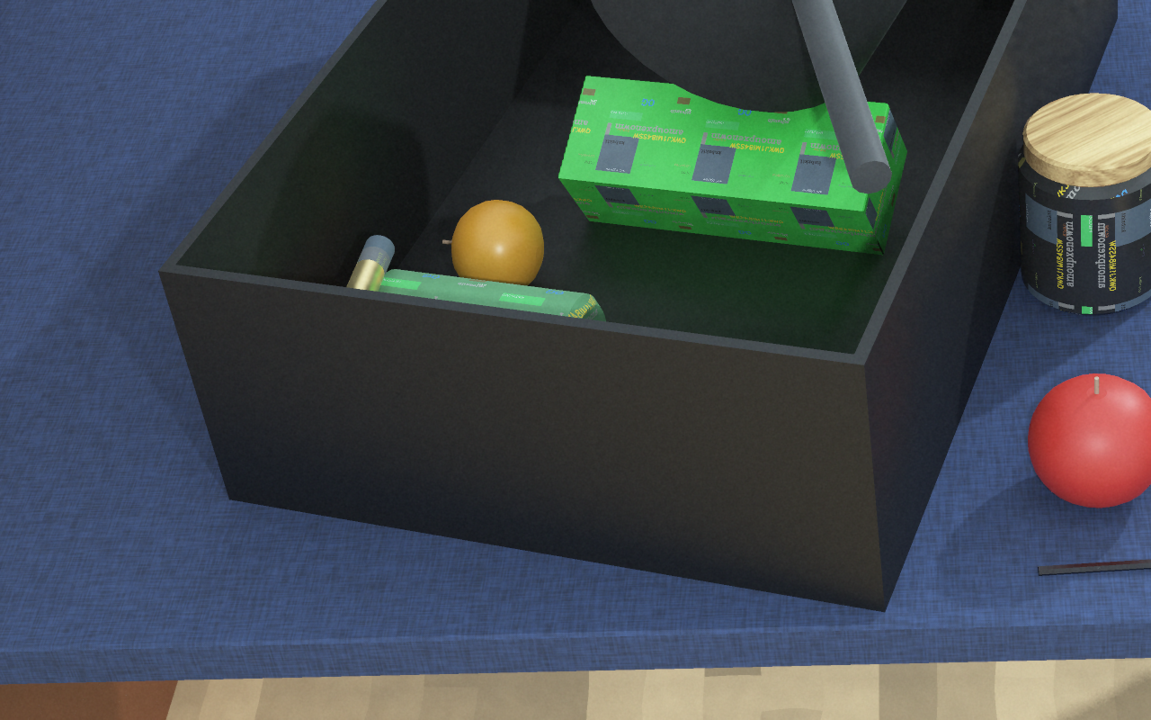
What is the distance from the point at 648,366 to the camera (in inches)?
48.08

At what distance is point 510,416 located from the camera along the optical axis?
1.28 meters

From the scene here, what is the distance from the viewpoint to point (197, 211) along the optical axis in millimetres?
1662

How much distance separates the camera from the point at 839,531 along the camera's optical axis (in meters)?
1.25

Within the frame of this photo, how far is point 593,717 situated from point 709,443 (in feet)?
3.40

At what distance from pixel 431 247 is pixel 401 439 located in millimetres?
283

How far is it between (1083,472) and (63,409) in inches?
25.08

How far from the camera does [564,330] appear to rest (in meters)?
1.23

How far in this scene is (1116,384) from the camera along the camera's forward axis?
1.29m

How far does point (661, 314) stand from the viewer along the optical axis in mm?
1493

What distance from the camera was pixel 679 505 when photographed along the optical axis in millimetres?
1278

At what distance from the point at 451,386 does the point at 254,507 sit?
0.19 m

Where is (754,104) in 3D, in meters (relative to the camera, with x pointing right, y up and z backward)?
(0.108, 0.154, -1.452)

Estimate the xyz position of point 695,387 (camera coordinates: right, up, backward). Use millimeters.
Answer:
(61, -14, -1218)

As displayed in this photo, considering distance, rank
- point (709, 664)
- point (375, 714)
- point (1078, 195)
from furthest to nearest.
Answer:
point (375, 714), point (1078, 195), point (709, 664)

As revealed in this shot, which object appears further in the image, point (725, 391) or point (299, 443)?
point (299, 443)

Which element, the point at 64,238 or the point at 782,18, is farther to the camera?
the point at 64,238
